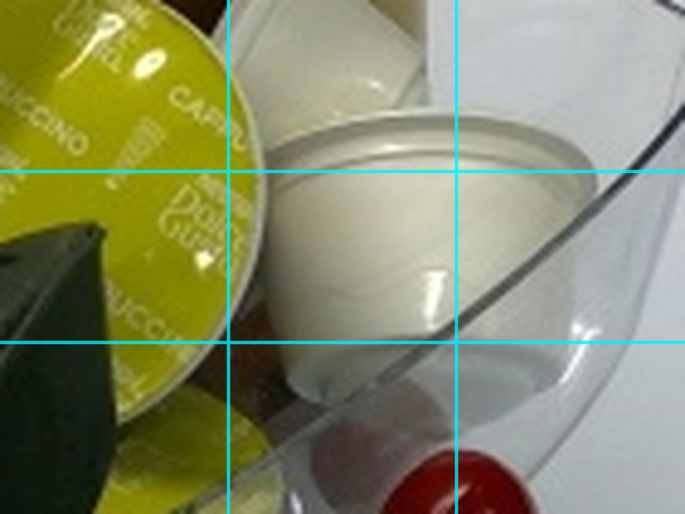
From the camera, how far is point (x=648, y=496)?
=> Maybe 259 mm.
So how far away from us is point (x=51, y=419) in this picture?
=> Looks like 83 mm.
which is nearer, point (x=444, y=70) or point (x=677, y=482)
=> The closer one is point (x=444, y=70).
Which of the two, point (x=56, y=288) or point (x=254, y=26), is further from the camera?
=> Point (x=254, y=26) lies farther out.
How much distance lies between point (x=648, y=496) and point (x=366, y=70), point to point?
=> I'd say 146 mm.
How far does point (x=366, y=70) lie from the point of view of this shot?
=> 169 mm, roughly.
